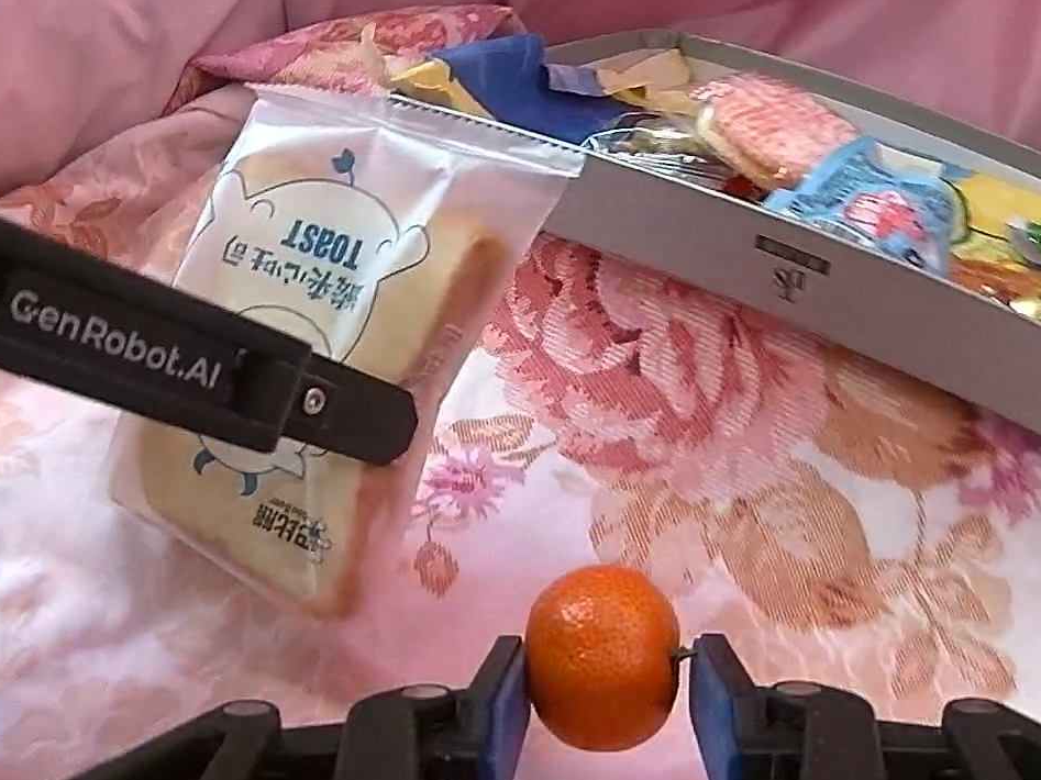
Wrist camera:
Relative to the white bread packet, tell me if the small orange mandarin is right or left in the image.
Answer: Right.
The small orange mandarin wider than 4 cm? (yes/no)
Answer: No.
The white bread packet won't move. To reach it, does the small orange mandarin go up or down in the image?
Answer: Up.
